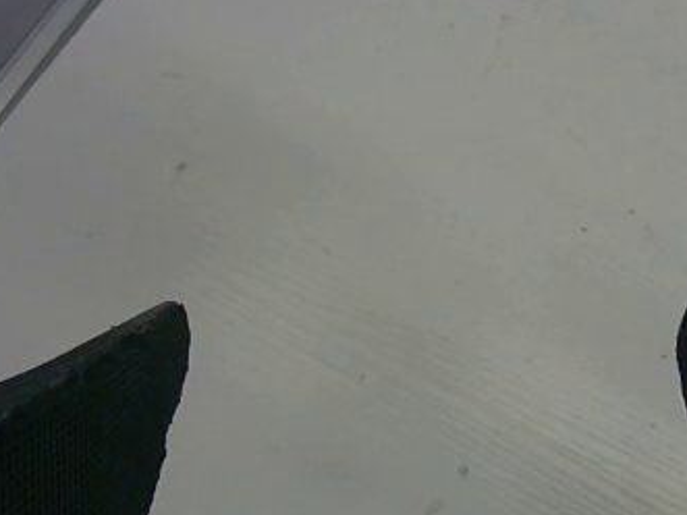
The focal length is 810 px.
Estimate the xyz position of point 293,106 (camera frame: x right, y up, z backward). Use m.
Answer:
(-0.024, 0.075, -0.408)

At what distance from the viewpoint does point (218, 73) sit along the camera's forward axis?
412 mm

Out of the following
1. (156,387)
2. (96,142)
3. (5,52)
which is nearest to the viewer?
(156,387)

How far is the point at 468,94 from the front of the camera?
412 mm

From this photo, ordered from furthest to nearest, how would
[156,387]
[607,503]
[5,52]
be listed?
1. [5,52]
2. [607,503]
3. [156,387]

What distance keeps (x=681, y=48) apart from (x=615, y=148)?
0.249 feet

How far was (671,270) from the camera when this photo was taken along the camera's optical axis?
1.272ft

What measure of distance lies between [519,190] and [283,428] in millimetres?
161

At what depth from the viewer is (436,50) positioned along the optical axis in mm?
418

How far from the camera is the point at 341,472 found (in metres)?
0.361

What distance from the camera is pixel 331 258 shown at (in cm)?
38.7

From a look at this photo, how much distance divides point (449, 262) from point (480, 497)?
0.109 m

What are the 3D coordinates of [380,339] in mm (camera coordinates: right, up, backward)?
(18, -38, -377)

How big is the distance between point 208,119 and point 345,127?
0.217 ft

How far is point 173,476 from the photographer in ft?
1.181

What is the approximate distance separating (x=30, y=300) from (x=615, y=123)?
0.294 m

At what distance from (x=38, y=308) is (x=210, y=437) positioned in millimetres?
95

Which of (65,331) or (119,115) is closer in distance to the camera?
(65,331)

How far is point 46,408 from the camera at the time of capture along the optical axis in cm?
11.3

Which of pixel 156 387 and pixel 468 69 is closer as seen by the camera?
pixel 156 387

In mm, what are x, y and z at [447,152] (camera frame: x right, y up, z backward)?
(53, 53, -403)

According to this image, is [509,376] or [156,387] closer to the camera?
[156,387]

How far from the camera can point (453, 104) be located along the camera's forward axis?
0.410 meters
